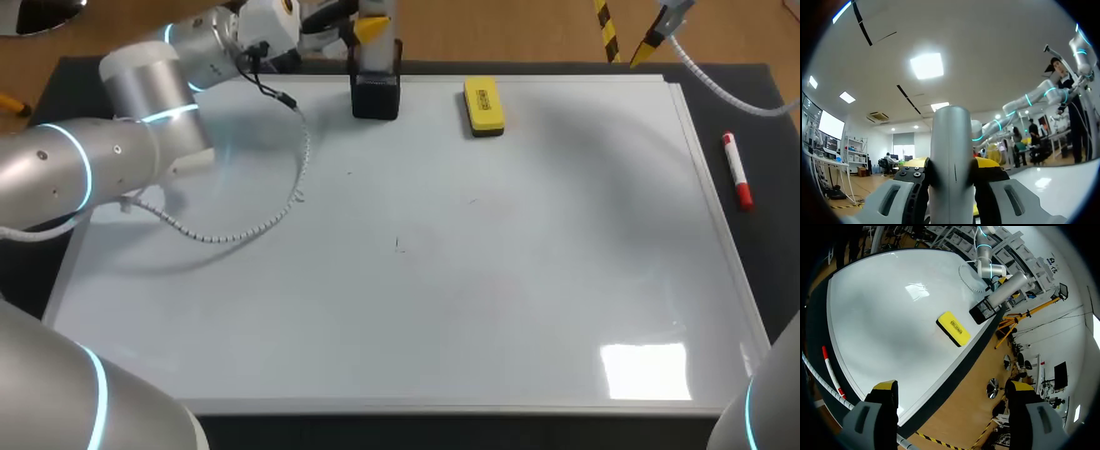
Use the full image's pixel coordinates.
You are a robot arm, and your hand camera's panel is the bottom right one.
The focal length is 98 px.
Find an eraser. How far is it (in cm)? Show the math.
Position in the image: (953, 328)
Edge pixels: (941, 314), (966, 344)
Apparent span = √((966 - 941)² + (344 - 314)²) = 39 px
Real span ≈ 11.3 cm
Distance from the camera = focal length · real span / apparent span = 98 · 11.3 / 39 = 28.4 cm
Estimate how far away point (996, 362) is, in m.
1.714
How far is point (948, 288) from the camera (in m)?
0.364
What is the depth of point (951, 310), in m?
0.334
